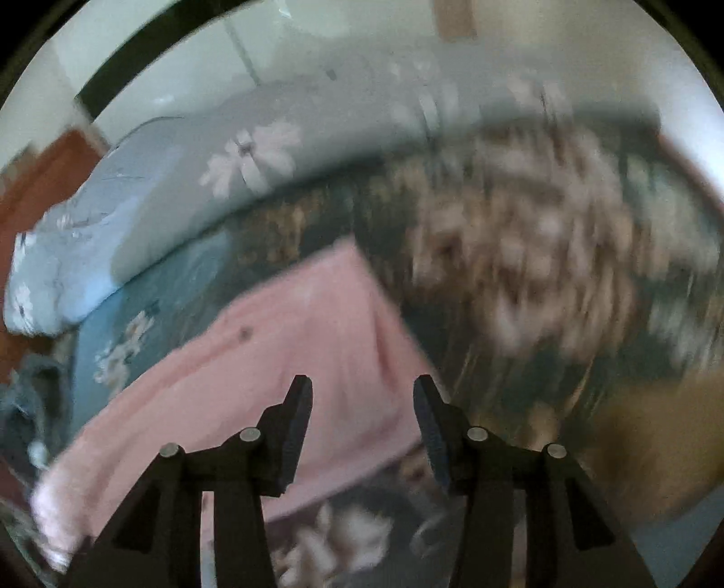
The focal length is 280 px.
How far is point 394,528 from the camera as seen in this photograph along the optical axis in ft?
0.434

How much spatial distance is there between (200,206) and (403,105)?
314mm

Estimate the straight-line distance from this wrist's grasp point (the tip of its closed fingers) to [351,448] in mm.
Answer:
65

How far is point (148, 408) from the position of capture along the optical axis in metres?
0.223

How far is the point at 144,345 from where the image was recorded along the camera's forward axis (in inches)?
11.48

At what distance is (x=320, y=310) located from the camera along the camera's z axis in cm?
22.7

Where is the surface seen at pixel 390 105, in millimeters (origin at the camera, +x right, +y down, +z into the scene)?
(40, -270, 292)

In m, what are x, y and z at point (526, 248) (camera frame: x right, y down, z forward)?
(0.142, -0.053, 0.204)

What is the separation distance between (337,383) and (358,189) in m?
0.223

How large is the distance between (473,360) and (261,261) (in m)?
0.231

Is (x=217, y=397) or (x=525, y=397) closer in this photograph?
(x=525, y=397)

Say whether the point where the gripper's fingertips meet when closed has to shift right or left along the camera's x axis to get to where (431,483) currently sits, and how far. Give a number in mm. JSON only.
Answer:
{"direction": "right", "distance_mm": 43}

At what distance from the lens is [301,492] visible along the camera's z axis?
158 mm

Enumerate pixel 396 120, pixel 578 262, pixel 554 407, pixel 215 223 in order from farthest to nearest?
pixel 215 223
pixel 396 120
pixel 578 262
pixel 554 407

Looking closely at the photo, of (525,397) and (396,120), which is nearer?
(525,397)

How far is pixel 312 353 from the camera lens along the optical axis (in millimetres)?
209

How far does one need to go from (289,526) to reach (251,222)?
13.41 inches

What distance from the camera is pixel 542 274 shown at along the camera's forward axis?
189mm

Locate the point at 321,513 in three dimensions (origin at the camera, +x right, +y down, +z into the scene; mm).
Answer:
(-25, 134, 148)

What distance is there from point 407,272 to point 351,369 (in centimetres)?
9.0

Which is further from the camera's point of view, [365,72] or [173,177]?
[173,177]

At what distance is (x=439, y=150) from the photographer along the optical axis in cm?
30.7

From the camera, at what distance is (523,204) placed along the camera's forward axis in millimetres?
229

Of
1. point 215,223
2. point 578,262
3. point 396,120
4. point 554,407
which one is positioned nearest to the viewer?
point 554,407

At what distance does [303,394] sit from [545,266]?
0.208 m

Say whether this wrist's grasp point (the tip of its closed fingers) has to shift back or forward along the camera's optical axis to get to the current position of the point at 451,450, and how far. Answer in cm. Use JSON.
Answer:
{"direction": "back", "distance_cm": 5.6}

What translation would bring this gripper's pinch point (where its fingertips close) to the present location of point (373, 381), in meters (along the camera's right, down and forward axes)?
(0.008, 0.011, 0.056)
